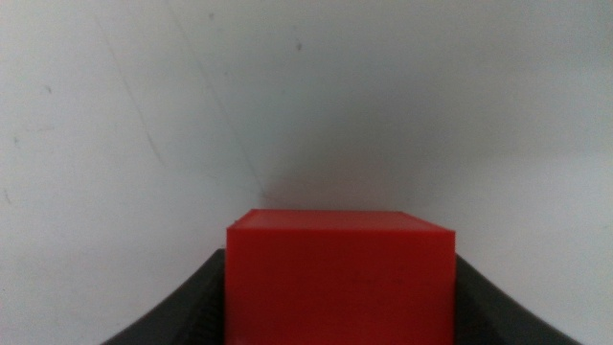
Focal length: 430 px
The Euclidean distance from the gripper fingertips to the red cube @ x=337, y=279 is 1.8cm.
